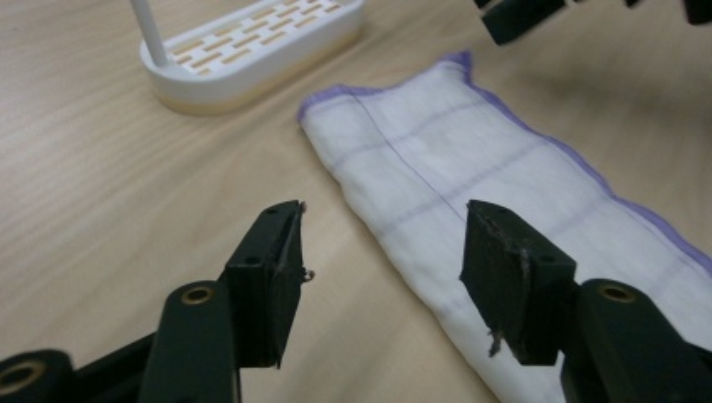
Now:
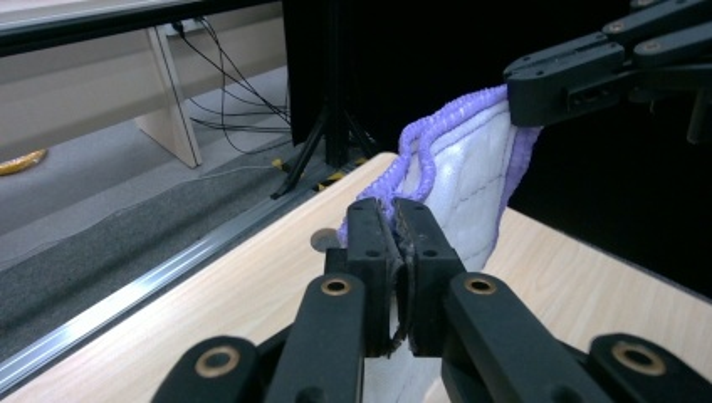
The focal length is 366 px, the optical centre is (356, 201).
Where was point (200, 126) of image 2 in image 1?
out of view
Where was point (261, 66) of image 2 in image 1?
out of view
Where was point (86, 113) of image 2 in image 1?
out of view
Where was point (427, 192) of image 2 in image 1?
moved
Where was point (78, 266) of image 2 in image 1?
out of view
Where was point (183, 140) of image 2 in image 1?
out of view
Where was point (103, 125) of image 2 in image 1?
out of view
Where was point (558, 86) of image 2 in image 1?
moved
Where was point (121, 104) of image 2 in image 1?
out of view
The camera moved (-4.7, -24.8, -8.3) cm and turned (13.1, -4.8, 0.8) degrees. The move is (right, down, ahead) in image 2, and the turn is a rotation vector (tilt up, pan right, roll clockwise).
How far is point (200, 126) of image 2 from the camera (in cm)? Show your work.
In image 1: out of view, so can't triangulate
Estimated depth ≈ 193.7 cm
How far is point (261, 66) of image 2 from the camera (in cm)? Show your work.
In image 1: out of view, so can't triangulate
Estimated depth ≈ 171.0 cm
